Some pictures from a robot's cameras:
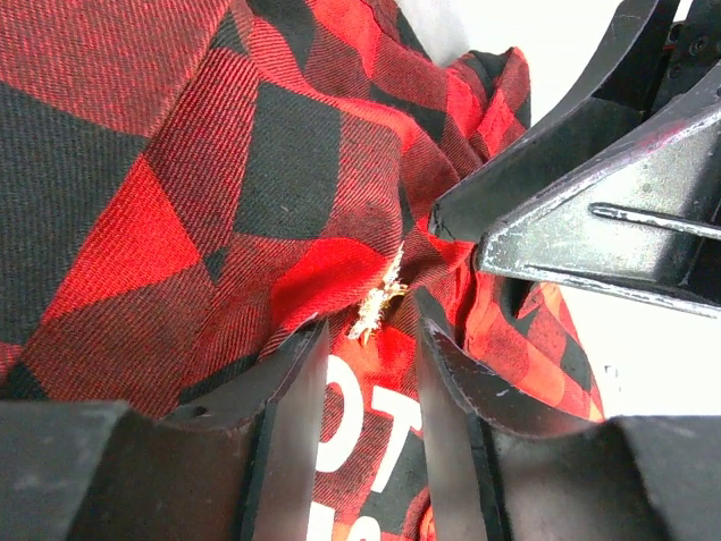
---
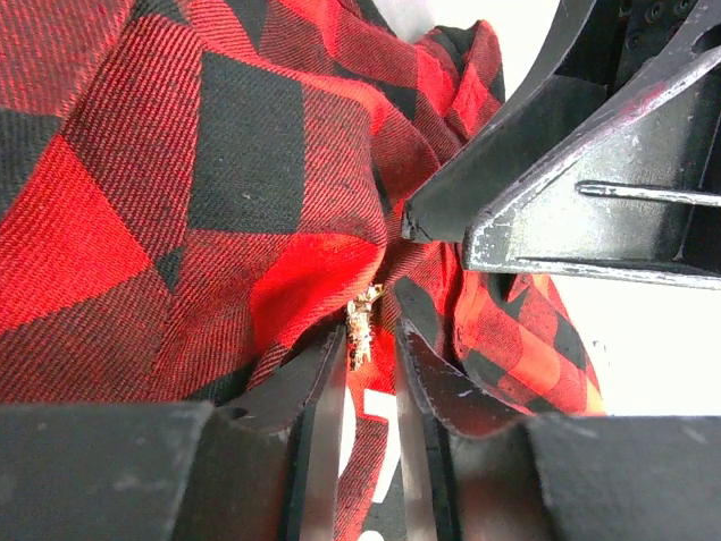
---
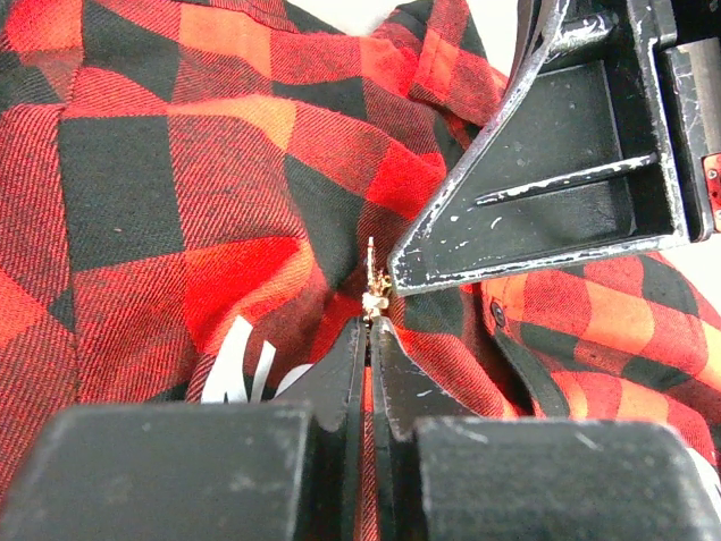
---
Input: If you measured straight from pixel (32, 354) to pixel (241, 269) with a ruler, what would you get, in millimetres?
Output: 47 millimeters
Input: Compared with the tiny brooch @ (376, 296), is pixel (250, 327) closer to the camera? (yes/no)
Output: Yes
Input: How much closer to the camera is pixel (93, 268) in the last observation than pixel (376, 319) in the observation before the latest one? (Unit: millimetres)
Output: 68 millimeters
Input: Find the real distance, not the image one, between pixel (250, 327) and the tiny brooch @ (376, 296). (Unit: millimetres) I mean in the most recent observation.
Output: 45 millimeters
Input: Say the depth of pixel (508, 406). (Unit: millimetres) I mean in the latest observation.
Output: 164 millimeters
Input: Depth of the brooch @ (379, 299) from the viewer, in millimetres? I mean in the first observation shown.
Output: 162 millimeters
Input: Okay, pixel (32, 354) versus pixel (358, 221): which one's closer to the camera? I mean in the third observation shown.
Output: Pixel (32, 354)
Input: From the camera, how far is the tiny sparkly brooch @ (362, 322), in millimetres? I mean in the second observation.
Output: 145 millimeters
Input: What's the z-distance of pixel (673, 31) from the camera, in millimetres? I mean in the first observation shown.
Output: 160 millimeters
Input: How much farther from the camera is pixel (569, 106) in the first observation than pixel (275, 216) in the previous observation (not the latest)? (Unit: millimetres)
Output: 67 millimeters
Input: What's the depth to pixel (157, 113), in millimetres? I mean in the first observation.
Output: 79 millimeters
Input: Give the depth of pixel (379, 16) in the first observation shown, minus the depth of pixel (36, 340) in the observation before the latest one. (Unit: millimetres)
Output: 123 millimeters
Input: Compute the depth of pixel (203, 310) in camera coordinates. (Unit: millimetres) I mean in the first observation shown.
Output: 102 millimeters
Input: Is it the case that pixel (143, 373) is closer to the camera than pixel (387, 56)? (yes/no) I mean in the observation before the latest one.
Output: Yes
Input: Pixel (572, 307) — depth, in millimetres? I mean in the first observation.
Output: 460 millimeters
